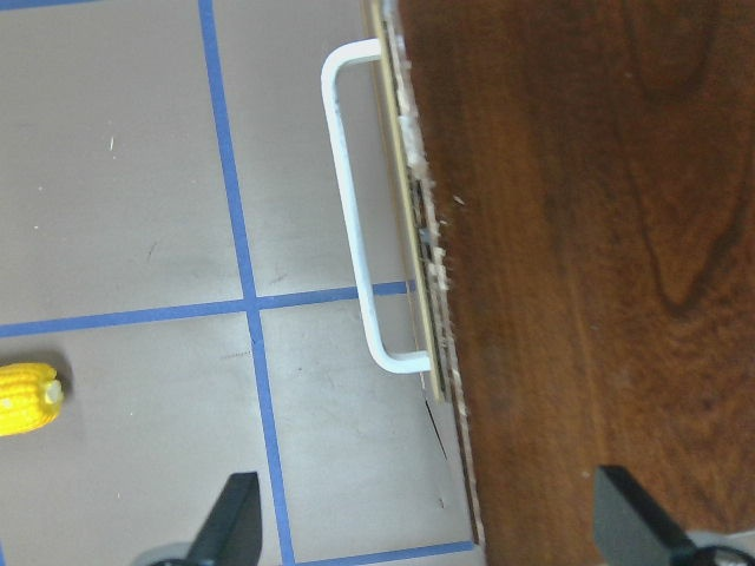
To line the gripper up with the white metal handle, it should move 1 inch to the left and 7 inches up.
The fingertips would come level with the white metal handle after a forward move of 6 inches.
